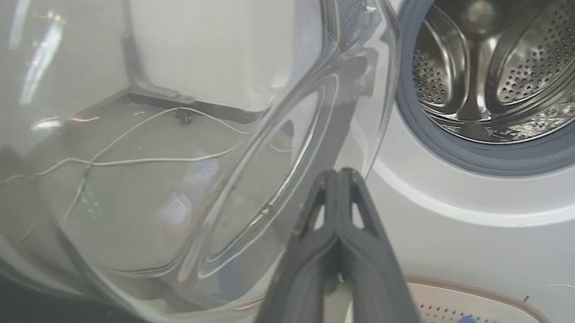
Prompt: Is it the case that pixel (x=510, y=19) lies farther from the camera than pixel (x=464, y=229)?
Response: Yep.

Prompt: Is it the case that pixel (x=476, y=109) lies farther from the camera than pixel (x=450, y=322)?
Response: Yep.

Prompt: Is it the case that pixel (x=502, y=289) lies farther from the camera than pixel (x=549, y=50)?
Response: Nope.

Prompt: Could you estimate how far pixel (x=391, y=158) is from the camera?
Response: 55.1 centimetres.

